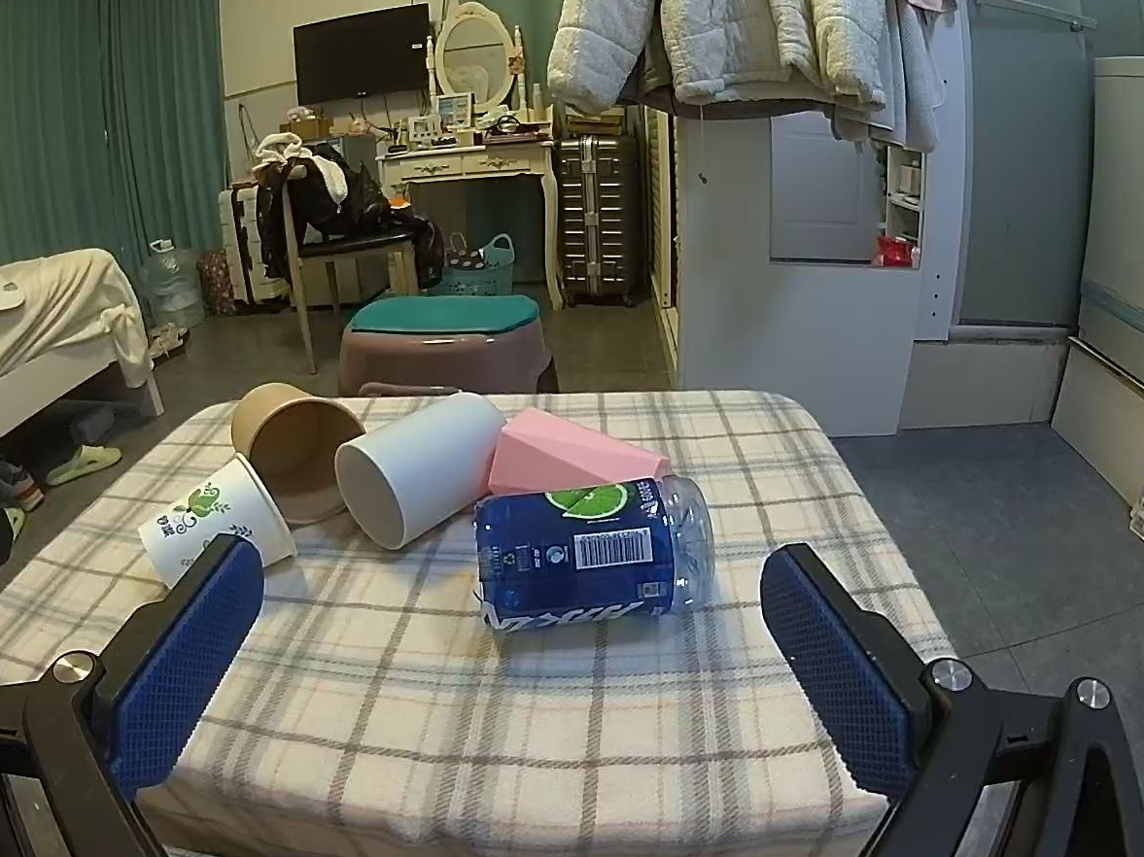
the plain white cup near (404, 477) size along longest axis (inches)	4
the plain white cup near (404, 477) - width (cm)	7
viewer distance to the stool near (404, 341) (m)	0.88
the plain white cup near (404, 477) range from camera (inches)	13
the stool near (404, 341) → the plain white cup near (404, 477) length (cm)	57
